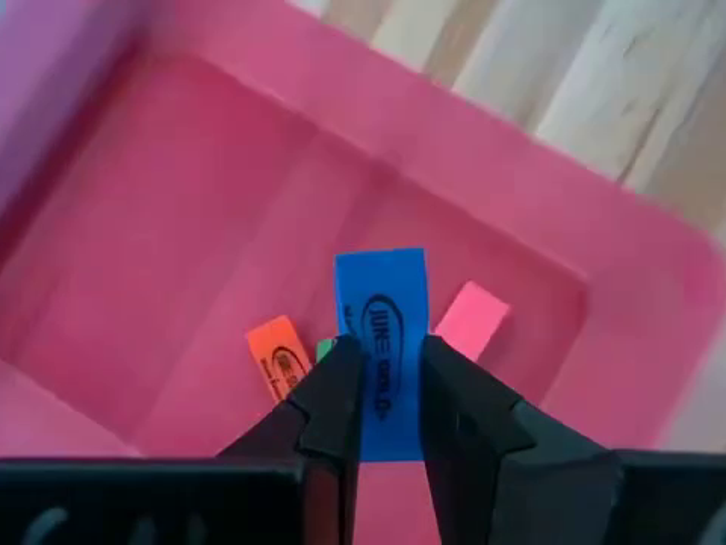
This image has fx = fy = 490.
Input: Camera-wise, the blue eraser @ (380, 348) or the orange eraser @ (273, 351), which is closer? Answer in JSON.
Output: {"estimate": "blue eraser"}
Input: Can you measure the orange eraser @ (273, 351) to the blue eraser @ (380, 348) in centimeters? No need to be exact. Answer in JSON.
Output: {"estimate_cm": 12}
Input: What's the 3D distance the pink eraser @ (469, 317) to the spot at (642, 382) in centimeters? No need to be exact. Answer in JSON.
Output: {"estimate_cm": 8}
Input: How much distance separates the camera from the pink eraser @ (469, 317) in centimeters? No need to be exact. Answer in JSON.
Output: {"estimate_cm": 21}
